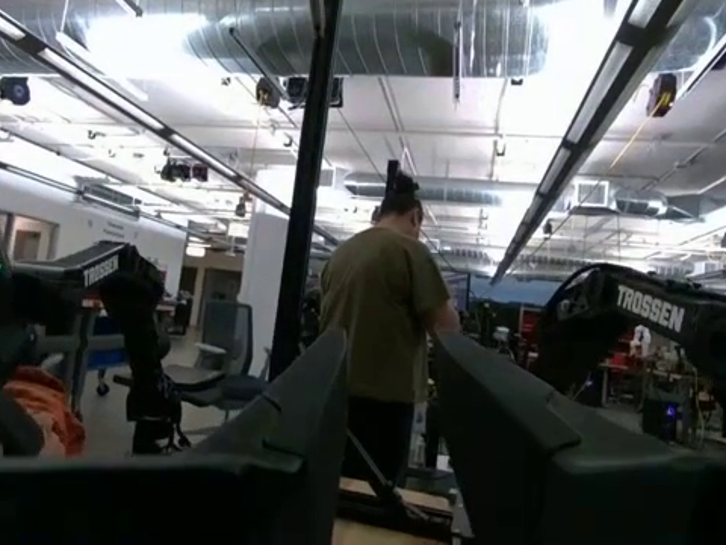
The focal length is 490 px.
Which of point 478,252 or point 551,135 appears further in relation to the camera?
point 478,252

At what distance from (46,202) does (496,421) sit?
6.108 metres

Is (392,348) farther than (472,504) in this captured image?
Yes

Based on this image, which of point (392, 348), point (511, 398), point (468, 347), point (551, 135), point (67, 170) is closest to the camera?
point (511, 398)

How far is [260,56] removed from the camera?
2.796 m

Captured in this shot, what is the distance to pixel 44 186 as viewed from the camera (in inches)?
201.18

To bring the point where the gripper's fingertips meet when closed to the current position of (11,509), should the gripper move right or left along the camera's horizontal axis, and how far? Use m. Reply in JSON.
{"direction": "left", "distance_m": 0.033}

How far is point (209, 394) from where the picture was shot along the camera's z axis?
9.043 ft

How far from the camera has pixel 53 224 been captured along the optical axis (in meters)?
5.089

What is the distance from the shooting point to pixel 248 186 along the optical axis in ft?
17.624

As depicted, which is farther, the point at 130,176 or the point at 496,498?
the point at 130,176

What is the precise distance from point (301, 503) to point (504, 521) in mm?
35

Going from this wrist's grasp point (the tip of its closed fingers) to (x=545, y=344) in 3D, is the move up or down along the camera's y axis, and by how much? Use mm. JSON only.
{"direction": "down", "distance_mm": 70}

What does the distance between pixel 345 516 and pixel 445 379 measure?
744 millimetres

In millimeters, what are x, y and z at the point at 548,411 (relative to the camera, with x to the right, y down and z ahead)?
(26, 20, 70)

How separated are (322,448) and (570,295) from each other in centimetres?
54.5

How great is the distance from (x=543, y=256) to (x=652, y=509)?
18.677 feet

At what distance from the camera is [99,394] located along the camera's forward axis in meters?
4.182

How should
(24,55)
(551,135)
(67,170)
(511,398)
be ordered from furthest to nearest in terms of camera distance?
(67,170) → (551,135) → (24,55) → (511,398)

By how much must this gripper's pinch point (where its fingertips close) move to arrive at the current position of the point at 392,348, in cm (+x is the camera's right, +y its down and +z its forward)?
(8.5, 22.2, 143.7)

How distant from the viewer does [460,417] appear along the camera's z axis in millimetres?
90

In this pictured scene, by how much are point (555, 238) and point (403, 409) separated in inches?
173.13

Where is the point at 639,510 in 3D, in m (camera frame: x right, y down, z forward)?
(0.025, 0.022, 0.045)

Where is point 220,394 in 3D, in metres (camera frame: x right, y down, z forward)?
(-0.854, 0.728, 2.903)

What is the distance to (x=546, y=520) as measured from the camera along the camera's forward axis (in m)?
0.062

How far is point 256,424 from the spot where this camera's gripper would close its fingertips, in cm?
5.1

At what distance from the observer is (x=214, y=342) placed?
3.542 metres
